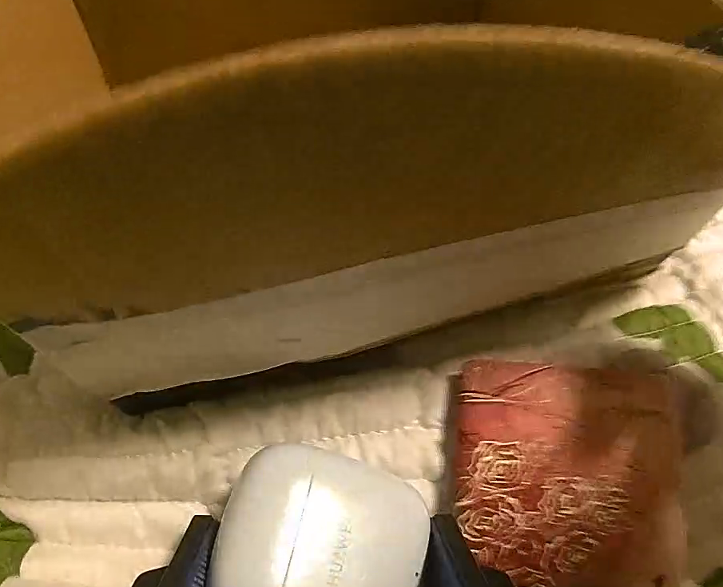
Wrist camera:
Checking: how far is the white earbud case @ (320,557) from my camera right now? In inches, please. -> Approximately 3.3 in.
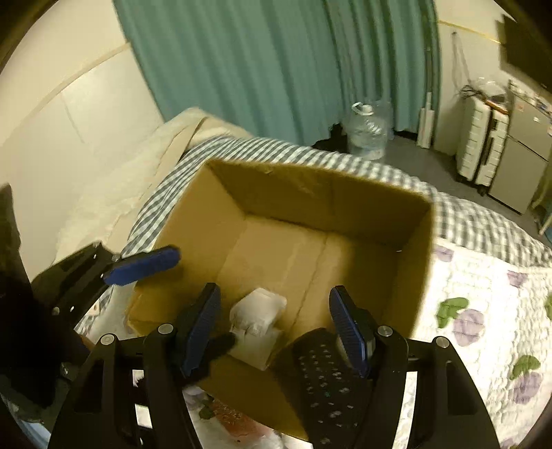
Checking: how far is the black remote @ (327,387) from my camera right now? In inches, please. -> Approximately 4.5 in.
